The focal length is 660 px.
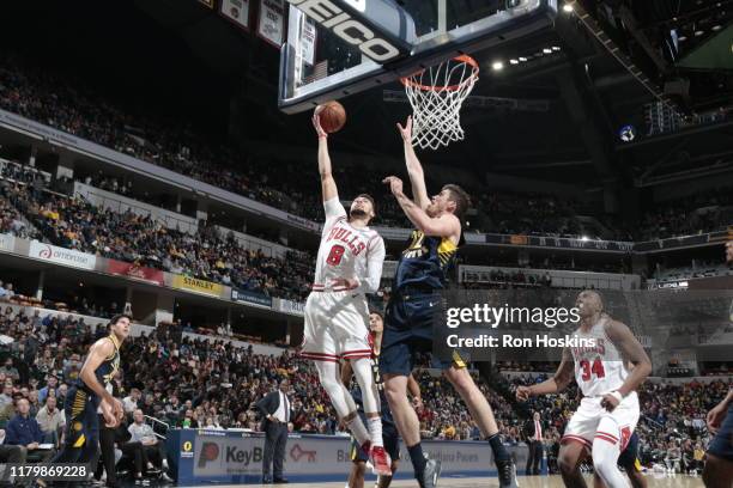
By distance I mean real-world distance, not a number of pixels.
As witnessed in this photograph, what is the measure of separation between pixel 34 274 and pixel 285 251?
12686 mm

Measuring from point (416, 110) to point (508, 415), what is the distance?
66.4 feet

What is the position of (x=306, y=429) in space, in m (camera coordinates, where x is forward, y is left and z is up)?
(15.75, 1.45, -4.48)

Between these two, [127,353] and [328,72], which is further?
[127,353]

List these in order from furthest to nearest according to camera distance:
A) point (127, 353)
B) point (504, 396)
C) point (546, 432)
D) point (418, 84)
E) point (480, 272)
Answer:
point (480, 272)
point (504, 396)
point (546, 432)
point (127, 353)
point (418, 84)

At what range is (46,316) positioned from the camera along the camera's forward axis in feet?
64.4

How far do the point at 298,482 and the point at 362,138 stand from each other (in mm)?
30378

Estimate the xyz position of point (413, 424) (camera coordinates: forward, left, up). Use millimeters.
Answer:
(4672, -337, -1285)

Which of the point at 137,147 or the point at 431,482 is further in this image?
the point at 137,147

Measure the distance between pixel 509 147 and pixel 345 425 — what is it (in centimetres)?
3900

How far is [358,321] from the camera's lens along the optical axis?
5008 millimetres

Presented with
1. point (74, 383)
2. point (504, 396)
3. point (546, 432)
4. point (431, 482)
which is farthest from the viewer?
point (504, 396)

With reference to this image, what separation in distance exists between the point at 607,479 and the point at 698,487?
9.88m

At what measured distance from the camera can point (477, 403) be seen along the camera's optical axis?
478 centimetres

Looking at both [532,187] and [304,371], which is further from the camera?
[532,187]

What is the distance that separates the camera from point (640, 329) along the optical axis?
107 feet

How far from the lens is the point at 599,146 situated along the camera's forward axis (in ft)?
121

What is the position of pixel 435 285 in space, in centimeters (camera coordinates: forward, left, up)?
(500, -52, -31)

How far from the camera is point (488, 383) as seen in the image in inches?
1213

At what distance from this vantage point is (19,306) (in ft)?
63.3

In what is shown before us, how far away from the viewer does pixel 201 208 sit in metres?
30.2

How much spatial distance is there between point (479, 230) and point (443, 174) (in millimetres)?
5047

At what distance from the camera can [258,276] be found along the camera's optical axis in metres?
29.1
